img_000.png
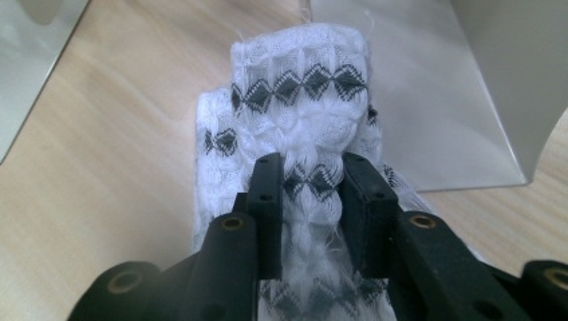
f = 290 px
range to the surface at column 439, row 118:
14.3 centimeters.
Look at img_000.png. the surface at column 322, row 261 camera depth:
8.3 centimeters.
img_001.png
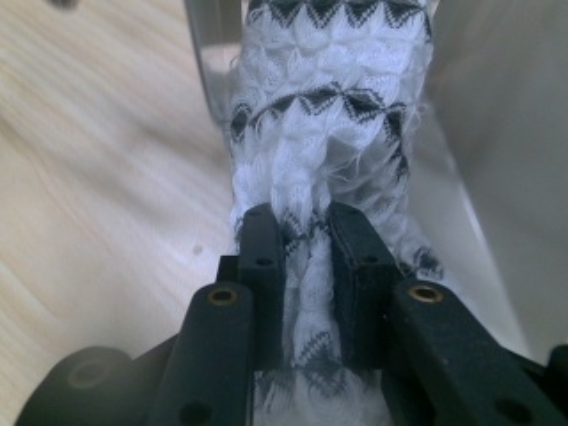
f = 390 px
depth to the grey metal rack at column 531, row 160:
12.5 centimeters.
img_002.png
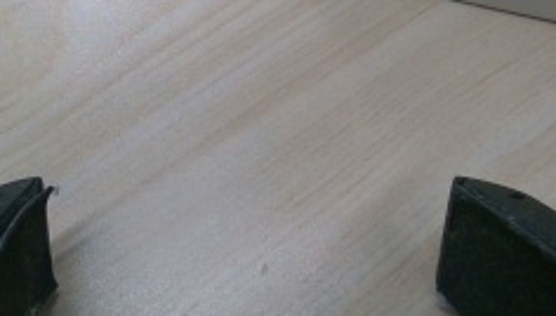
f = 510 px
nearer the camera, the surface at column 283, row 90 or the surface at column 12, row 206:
The surface at column 12, row 206.
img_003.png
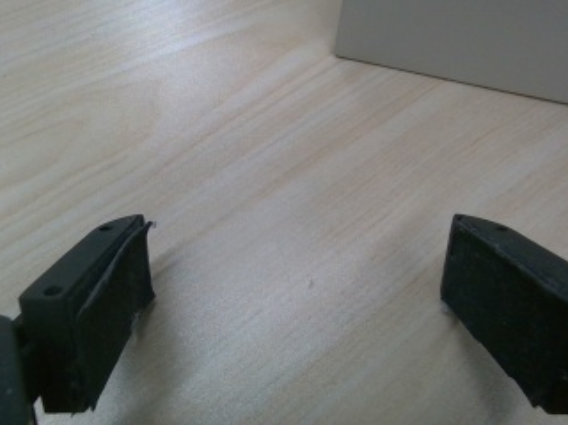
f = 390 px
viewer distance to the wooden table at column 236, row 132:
13.0 centimeters.
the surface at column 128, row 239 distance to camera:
7.7 centimeters.
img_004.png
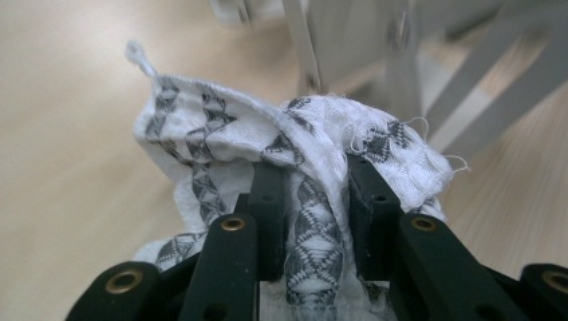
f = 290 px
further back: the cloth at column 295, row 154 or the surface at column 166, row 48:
The surface at column 166, row 48.
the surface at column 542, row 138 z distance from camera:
21.2 centimeters.
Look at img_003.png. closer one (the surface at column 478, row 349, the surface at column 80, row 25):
The surface at column 478, row 349.
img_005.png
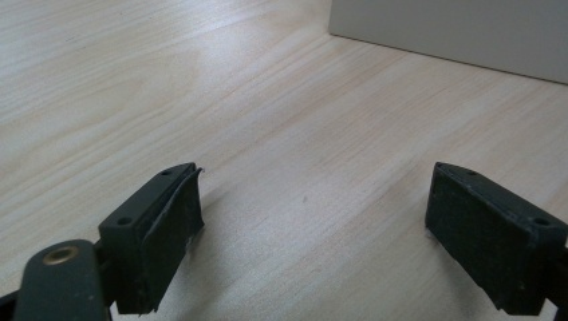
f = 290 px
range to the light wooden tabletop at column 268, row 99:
13.0 centimeters.
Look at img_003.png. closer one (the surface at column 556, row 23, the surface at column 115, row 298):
The surface at column 115, row 298.
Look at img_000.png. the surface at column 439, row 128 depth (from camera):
14.0 centimeters.
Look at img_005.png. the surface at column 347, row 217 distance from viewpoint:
10.4 centimeters.
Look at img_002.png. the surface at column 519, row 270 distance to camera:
7.7 centimeters.
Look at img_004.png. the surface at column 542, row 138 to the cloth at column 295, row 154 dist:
22.2 centimeters.
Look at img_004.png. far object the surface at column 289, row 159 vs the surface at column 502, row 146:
The surface at column 502, row 146.
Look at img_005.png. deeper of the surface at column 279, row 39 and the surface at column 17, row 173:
The surface at column 279, row 39.
